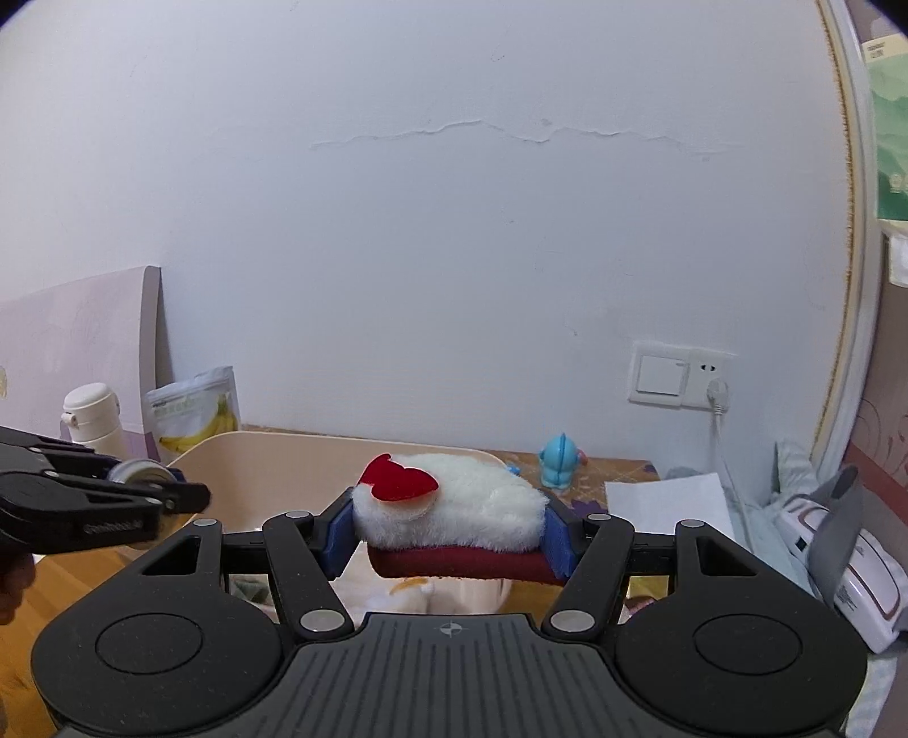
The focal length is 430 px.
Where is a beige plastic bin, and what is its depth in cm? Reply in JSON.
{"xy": [256, 477], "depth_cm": 40.5}
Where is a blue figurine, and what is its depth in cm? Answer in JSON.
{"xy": [559, 457], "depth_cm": 50.7}
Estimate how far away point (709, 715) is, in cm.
3.4
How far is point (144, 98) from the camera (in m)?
0.492
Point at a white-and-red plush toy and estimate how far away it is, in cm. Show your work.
Position in the image: (424, 500)
Edges: (353, 500), (546, 504)
Apparent span = √((546 - 353)² + (504 - 500)²) = 193 px
True span ≈ 5.8 cm
Depth = focal length · true span / apparent span = 430 · 5.8 / 193 = 12.9 cm
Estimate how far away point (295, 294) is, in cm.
59.4
